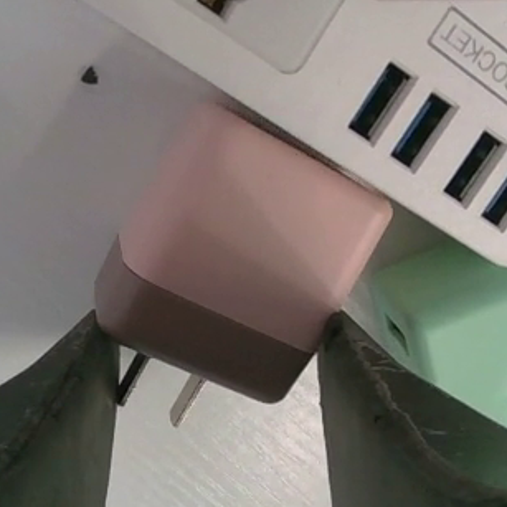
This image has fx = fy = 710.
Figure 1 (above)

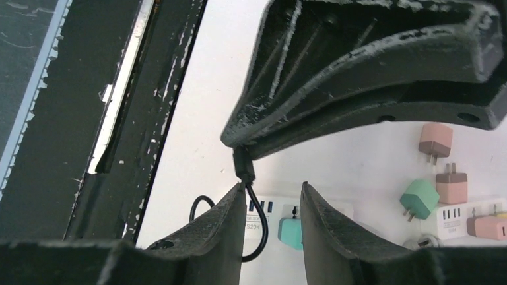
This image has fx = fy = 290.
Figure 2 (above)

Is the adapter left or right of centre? Right
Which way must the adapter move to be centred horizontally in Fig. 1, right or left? Left
